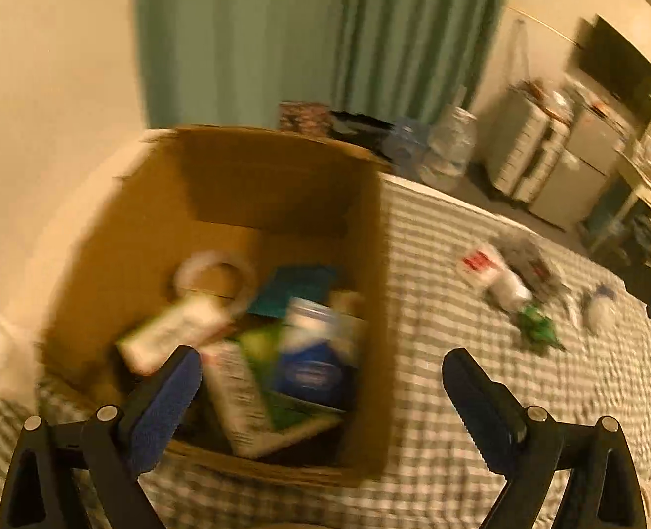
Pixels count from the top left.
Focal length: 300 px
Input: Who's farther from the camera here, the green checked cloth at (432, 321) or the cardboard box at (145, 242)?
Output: The green checked cloth
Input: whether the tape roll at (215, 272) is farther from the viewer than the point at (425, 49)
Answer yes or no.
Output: No
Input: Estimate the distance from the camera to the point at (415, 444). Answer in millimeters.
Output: 233 mm
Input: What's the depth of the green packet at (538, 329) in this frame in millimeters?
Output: 306 mm
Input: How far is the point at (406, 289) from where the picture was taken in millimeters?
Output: 337 mm
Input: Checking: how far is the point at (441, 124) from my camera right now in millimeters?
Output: 1266 mm
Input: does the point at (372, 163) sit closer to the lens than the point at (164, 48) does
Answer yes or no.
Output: Yes
